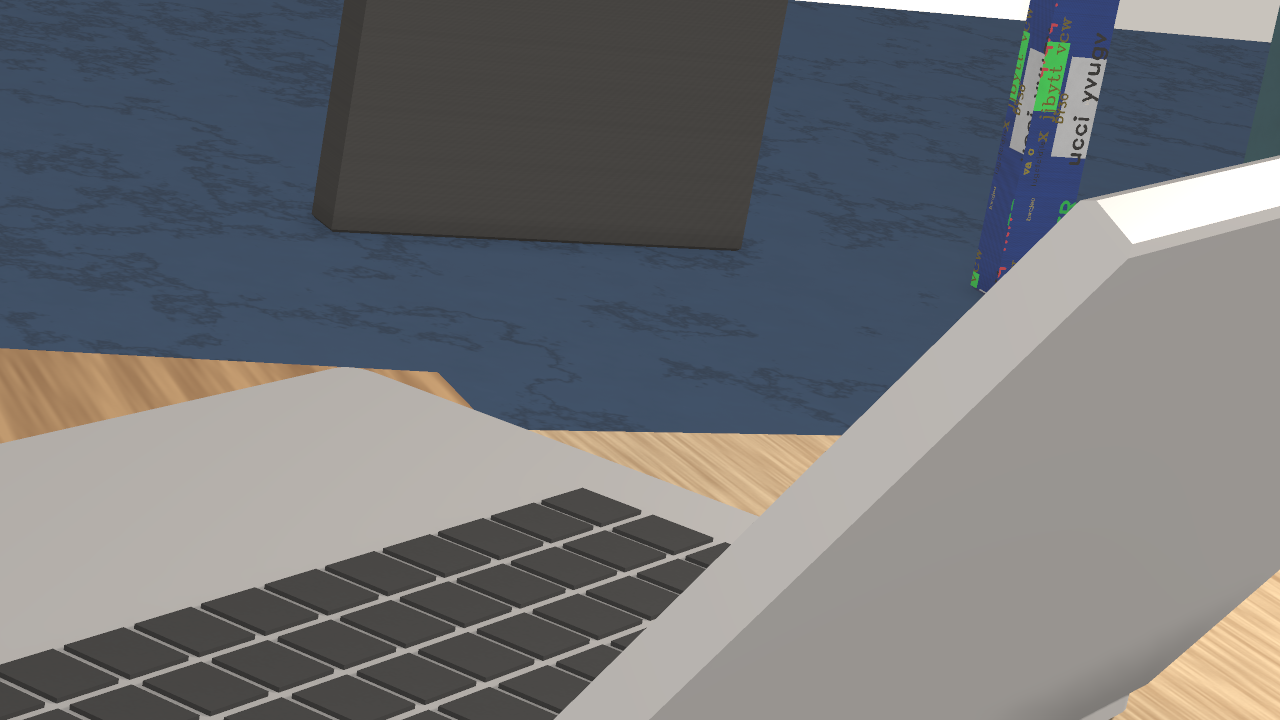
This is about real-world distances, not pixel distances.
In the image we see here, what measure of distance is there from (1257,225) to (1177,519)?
160 mm

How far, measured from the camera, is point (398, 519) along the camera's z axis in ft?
2.322

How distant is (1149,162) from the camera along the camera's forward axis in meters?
5.055

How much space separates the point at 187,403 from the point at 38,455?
5.8 cm

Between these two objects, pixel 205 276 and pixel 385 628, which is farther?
pixel 205 276

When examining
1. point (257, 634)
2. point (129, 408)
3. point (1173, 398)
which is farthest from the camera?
point (129, 408)

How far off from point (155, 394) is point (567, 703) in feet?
0.692

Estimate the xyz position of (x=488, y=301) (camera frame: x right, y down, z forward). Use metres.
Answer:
(-0.164, -0.064, 3.647)

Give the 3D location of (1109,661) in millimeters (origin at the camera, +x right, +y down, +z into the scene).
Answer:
(88, 57, 631)

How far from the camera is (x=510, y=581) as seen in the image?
0.681m

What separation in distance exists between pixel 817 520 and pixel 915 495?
0.54 inches

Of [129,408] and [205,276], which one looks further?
[205,276]

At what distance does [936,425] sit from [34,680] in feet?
0.886

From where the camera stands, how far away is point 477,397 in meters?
3.301

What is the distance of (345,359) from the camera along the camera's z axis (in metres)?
3.345

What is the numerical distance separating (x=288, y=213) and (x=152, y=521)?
3.200m

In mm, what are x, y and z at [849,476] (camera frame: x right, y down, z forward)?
(23, 13, 370)

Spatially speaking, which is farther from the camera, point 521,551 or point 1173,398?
point 521,551

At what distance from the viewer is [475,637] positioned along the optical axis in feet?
2.123

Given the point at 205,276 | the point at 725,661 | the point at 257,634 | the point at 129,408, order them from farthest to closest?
the point at 205,276
the point at 129,408
the point at 257,634
the point at 725,661

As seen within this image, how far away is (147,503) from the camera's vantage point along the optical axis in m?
0.690

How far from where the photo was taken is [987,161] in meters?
4.849

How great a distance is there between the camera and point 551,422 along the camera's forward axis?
10.710ft
